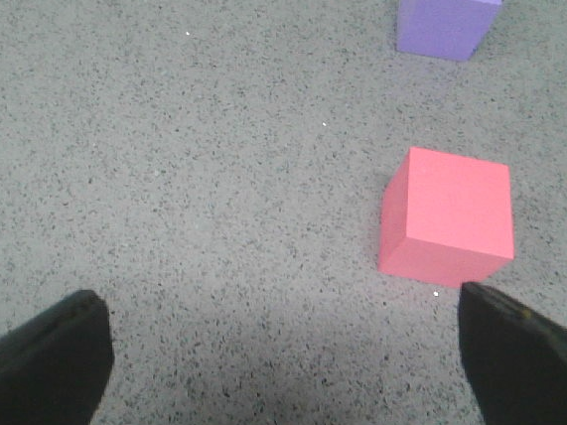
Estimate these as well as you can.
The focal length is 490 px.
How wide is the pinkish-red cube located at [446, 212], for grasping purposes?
81 mm or so.
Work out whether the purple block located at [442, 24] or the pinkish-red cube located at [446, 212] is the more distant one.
The purple block is more distant.
